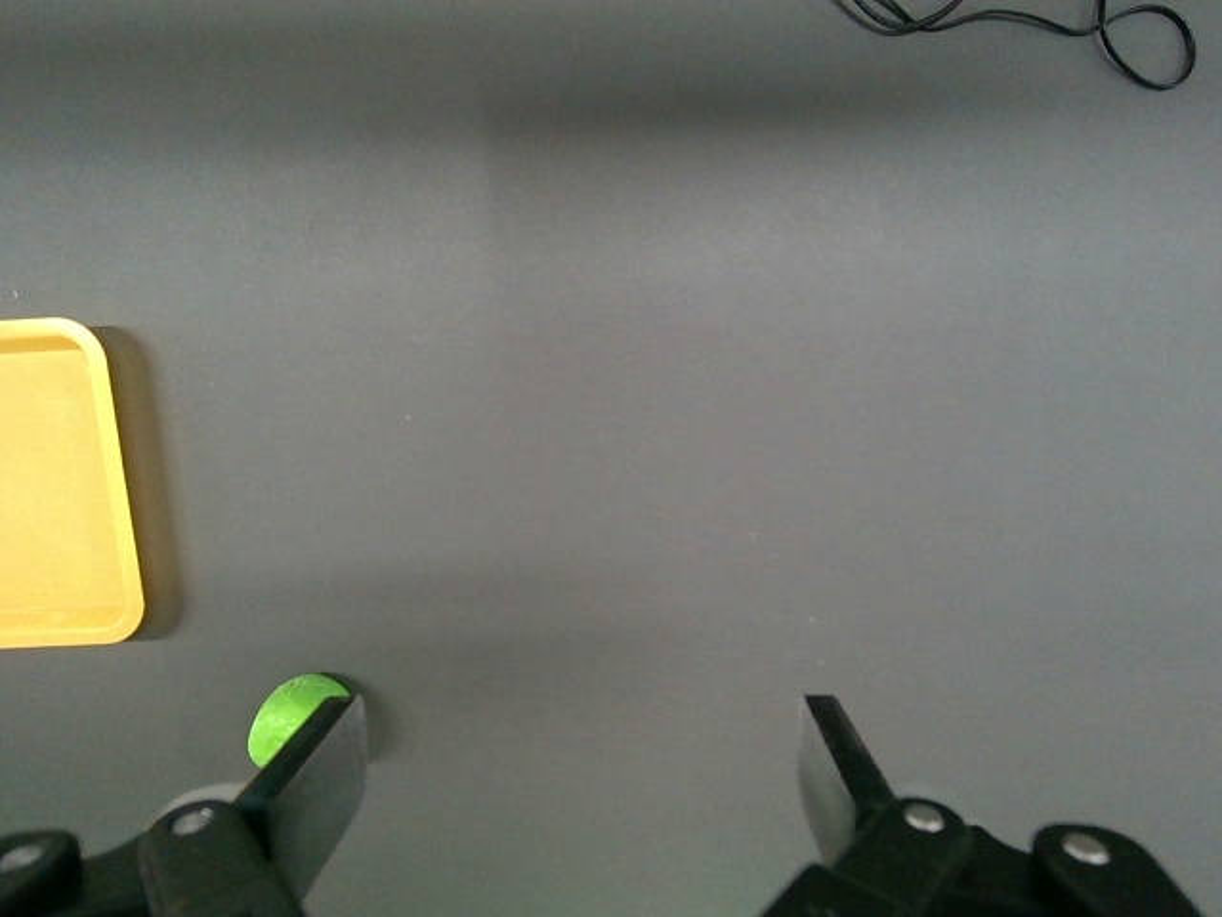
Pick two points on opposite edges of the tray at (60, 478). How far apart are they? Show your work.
Actual size ~ 26.7 cm
Opposite edges: (73, 321), (73, 646)
Apparent size = 646 - 321 = 325 px
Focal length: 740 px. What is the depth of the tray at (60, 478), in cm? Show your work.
Distance = focal length * actual size / apparent size = 740 * 26.7 / 325 = 60.8 cm
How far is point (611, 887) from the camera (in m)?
0.645
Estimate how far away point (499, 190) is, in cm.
56.7
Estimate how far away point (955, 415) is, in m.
0.578
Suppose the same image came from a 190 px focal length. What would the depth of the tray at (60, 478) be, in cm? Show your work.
Distance = focal length * actual size / apparent size = 190 * 26.7 / 325 = 15.6 cm
